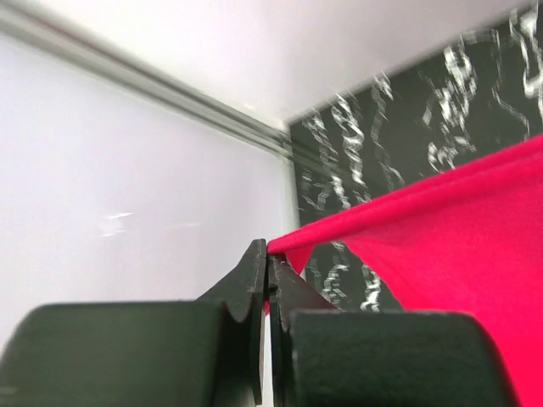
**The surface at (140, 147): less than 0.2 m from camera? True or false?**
False

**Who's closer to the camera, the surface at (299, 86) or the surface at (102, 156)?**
The surface at (102, 156), it seems.

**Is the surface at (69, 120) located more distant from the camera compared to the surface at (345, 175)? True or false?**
False

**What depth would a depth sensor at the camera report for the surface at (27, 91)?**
Maybe 0.314 m.

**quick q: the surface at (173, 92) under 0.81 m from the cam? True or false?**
True

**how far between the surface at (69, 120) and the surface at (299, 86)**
The distance is about 0.301 m.

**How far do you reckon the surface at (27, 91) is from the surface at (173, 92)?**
Best guess: 0.164 m.

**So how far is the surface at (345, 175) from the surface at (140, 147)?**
The distance is about 0.285 m.

